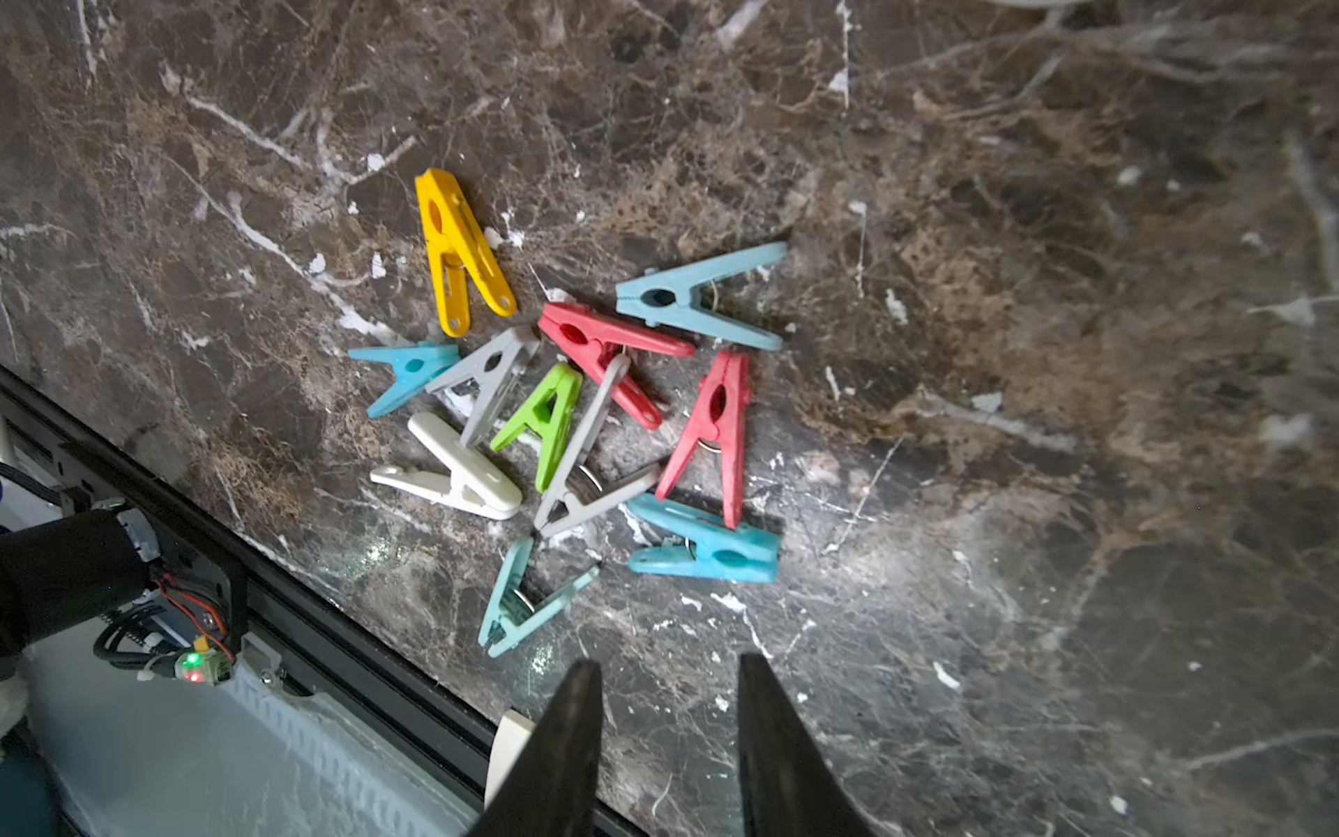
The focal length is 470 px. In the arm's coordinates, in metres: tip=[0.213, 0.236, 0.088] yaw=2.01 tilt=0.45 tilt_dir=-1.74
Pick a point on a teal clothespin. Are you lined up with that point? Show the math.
Teal clothespin: pixel (732, 556)
Spot straight below the gripper: (745, 534)
Gap right in the picture ~ -0.005 m
Gap up in the picture ~ -0.010 m
Picture right, in the arm's axes = (cos(yaw), sin(yaw)) = (cos(2.01), sin(2.01)) = (-0.425, 0.905)
Picture up, in the arm's axes = (-sin(yaw), cos(yaw)) = (-0.905, -0.425)
Move = gap right * picture right + gap up * picture up = -0.005 * (-0.425, 0.905) + (-0.010) * (-0.905, -0.425) = (0.011, 0.000) m
New position = tip + move = (0.213, 0.236) + (0.011, 0.000) = (0.224, 0.236) m
Distance to move = sqrt(0.011**2 + 0.000**2) = 0.011 m
Lined up (within 0.02 m)? 0.011 < 0.02, so yes
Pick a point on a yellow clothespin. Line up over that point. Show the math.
Yellow clothespin: pixel (457, 248)
Spot straight below the gripper: (745, 534)
Gap right in the picture ~ -0.111 m
Gap up in the picture ~ 0.089 m
Picture right, in the arm's axes = (cos(yaw), sin(yaw)) = (cos(2.01), sin(2.01)) = (-0.425, 0.905)
Picture up, in the arm's axes = (-sin(yaw), cos(yaw)) = (-0.905, -0.425)
Move = gap right * picture right + gap up * picture up = -0.111 * (-0.425, 0.905) + 0.089 * (-0.905, -0.425) = (-0.033, -0.138) m
New position = tip + move = (0.213, 0.236) + (-0.033, -0.138) = (0.180, 0.098) m
Distance to move = sqrt((-0.033)**2 + (-0.138)**2) = 0.142 m
Lined up before the move (within 0.02 m)? 0.142 >= 0.02, so no
